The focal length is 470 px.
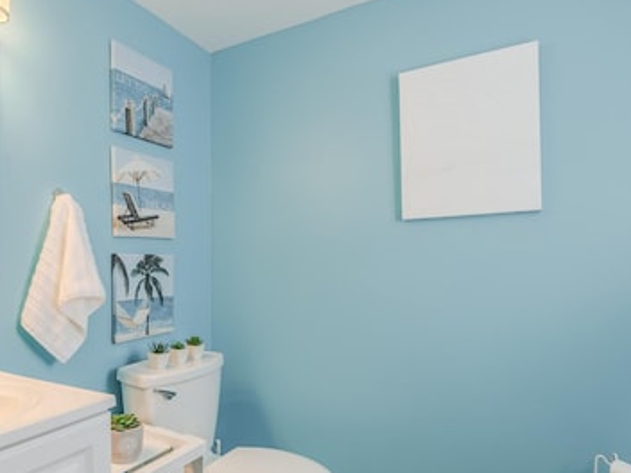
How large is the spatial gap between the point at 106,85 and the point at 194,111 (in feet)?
1.75

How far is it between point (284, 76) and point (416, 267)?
1013 millimetres

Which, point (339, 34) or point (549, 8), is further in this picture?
point (339, 34)

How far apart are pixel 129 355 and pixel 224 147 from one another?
1.06m

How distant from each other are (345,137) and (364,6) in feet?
1.67

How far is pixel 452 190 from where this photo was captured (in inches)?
69.4

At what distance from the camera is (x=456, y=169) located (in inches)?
69.3

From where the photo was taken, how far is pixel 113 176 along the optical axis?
5.43 feet

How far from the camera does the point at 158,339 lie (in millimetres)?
1834

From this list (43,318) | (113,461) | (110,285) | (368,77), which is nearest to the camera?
(113,461)

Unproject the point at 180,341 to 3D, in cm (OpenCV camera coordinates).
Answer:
(-59, 45, 193)

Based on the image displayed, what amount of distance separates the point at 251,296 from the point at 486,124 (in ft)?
3.78

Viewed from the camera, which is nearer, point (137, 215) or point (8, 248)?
point (8, 248)

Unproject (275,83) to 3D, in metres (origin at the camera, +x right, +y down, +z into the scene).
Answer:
(-0.20, -0.67, 2.13)

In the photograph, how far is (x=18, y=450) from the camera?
777 mm

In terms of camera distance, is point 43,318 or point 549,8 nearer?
point 43,318

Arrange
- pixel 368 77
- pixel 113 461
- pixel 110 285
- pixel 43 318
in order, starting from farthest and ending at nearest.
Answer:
pixel 368 77 > pixel 110 285 > pixel 43 318 > pixel 113 461

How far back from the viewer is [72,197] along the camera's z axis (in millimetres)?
1474

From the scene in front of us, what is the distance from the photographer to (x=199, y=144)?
2.18m

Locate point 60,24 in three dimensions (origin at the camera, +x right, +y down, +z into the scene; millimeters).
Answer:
(-848, -696, 1507)

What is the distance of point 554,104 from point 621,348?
79 cm

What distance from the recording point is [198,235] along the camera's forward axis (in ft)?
7.02

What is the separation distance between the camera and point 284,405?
201 cm
